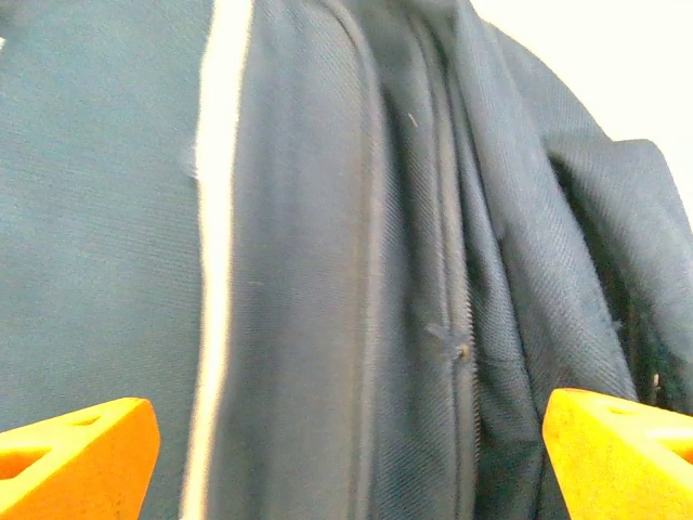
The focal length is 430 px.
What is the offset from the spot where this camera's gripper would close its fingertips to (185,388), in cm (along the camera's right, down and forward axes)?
(-5.3, 0.7, 4.4)

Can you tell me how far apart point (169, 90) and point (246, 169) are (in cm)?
5.0

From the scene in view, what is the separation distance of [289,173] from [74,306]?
0.087 m

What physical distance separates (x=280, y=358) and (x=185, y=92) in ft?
0.334

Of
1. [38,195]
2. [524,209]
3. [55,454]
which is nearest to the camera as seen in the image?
[55,454]

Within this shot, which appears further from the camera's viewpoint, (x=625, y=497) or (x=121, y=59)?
(x=121, y=59)

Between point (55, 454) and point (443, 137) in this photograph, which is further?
point (443, 137)

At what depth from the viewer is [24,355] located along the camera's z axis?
0.144 metres

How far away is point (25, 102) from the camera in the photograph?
159 millimetres

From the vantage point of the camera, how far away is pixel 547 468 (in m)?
0.105

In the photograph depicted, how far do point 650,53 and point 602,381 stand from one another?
137 millimetres

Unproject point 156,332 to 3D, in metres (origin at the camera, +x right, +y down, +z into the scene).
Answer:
(-0.062, 0.024, 0.140)

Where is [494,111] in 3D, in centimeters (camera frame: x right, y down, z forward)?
(4.1, -4.1, 11.5)

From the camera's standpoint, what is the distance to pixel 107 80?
0.159 meters

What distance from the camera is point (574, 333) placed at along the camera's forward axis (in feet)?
0.318

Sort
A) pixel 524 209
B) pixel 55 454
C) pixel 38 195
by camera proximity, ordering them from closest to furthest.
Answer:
pixel 55 454 → pixel 524 209 → pixel 38 195

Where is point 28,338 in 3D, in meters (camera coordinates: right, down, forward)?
(-0.108, 0.027, 0.145)

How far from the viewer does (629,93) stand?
159 mm

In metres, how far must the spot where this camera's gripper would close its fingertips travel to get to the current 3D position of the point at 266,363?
0.046

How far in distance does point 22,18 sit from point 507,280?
0.205m

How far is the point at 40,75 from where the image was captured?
16.1cm

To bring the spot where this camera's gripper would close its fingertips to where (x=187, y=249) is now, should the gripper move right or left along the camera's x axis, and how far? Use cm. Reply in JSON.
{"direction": "left", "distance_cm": 5.4}

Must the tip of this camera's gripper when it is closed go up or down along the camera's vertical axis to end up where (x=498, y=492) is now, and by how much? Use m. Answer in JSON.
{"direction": "down", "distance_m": 0.025}

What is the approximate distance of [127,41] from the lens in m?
0.161

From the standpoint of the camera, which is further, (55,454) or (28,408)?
(28,408)

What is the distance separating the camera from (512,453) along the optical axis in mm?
107
